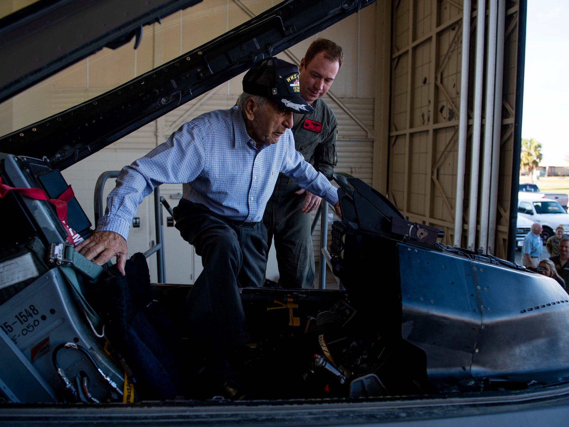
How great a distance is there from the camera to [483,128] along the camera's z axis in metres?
5.78

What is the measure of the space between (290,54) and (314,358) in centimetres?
708

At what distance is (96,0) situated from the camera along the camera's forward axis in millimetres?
830

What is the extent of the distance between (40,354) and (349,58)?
25.6 feet

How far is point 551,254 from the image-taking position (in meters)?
6.02

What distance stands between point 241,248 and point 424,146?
600cm

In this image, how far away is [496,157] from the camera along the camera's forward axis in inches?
224

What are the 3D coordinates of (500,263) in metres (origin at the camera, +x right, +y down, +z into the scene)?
(0.88, 0.20, 1.65)

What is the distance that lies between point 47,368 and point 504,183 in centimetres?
594

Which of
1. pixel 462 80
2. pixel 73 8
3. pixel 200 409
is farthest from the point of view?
pixel 462 80

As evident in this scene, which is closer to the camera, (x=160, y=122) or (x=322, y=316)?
(x=322, y=316)

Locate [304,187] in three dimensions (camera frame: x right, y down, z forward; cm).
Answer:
(11, -15, 231)

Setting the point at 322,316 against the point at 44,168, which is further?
the point at 322,316

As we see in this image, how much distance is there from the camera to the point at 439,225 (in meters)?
6.74

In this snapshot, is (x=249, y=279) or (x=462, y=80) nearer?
(x=249, y=279)

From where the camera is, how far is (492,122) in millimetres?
5711

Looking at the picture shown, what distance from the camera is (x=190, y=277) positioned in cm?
647

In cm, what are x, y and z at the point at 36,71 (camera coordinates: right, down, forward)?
(-51, -29, 82)

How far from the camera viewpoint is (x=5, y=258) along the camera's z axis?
3.74ft

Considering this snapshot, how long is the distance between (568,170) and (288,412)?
2638cm

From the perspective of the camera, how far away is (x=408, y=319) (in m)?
1.38

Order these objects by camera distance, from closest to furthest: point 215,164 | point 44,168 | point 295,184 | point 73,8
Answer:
point 73,8, point 44,168, point 215,164, point 295,184

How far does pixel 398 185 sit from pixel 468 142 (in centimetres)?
217
